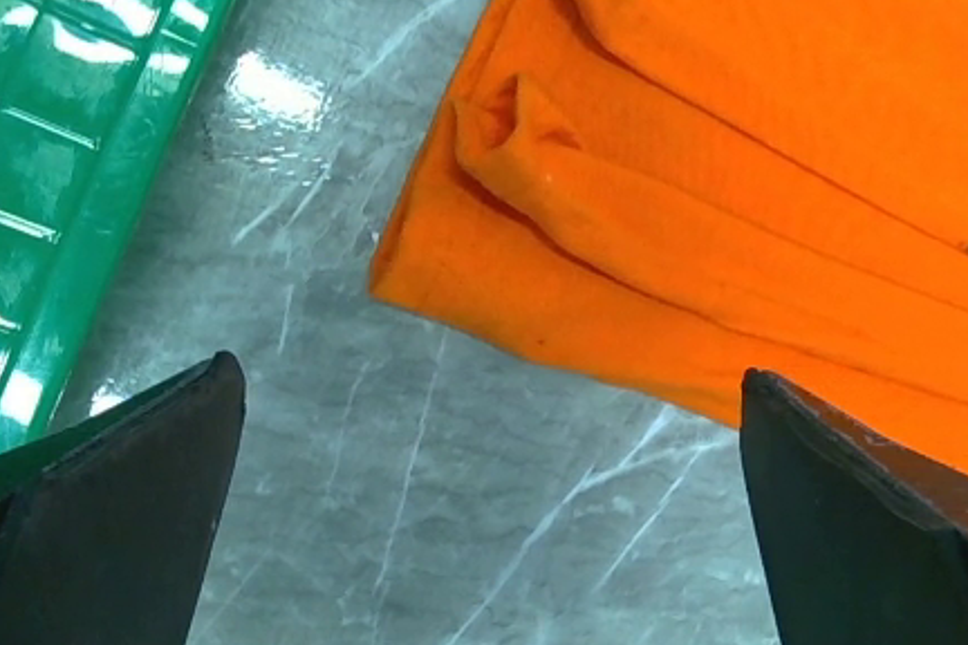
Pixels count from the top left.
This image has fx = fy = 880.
In 3D, how far are the fingertips from the orange cloth seen at (787, 113)? I need it in inches. Answer in JSON. -> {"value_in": 7.2}
